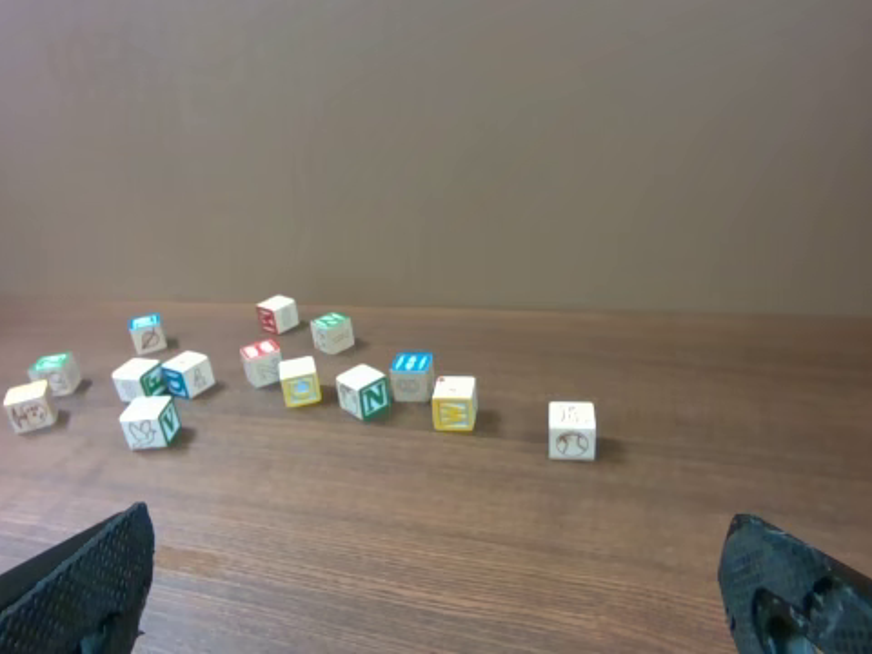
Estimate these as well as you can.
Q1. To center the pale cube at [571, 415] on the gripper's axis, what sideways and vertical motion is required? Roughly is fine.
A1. 9 cm right / 15 cm down.

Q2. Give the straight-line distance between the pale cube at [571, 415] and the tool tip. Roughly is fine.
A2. About 32 cm.

